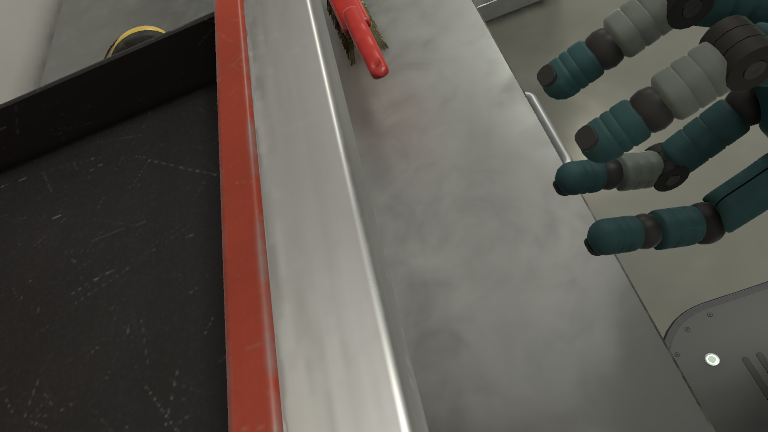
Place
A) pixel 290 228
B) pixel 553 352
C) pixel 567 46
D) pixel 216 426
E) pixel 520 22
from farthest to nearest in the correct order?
1. pixel 520 22
2. pixel 567 46
3. pixel 553 352
4. pixel 216 426
5. pixel 290 228

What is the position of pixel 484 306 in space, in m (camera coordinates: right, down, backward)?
(0.087, 0.078, -0.509)

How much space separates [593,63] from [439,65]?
49.8 centimetres

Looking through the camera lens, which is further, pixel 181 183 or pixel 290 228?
pixel 181 183

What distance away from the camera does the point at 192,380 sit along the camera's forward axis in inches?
9.38

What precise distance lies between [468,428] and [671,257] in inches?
40.88

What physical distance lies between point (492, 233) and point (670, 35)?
1.450 meters

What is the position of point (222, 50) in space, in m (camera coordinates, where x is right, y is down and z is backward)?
(-0.074, -0.076, -0.269)

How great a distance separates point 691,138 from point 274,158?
0.195m

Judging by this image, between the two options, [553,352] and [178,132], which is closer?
[178,132]

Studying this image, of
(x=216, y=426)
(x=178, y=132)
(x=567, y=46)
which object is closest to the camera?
(x=216, y=426)

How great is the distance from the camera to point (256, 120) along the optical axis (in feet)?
0.774

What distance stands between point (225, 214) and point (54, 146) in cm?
22.1

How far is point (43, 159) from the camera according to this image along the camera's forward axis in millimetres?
367

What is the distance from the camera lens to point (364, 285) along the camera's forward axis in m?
0.175

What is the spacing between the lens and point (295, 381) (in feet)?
0.537

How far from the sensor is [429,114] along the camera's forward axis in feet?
2.178

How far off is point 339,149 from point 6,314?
20.7 centimetres

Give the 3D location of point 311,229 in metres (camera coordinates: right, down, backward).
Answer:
(-0.024, 0.004, -0.194)

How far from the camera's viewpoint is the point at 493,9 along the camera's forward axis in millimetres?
1936

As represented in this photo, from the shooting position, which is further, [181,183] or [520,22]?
[520,22]

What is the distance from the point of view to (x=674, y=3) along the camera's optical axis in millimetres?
207

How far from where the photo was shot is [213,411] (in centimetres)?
22.7
